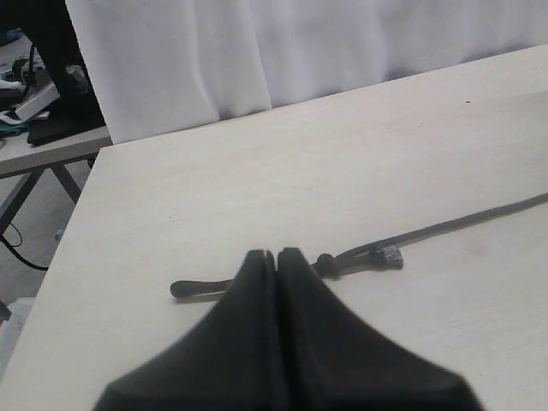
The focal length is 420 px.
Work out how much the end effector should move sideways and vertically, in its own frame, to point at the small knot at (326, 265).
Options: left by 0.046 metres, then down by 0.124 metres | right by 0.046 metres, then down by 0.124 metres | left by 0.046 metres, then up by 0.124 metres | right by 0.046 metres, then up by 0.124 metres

right by 0.046 metres, then down by 0.124 metres

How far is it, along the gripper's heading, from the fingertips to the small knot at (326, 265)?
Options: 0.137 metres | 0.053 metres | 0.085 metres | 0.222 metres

0.222 metres

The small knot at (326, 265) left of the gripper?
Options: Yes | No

No

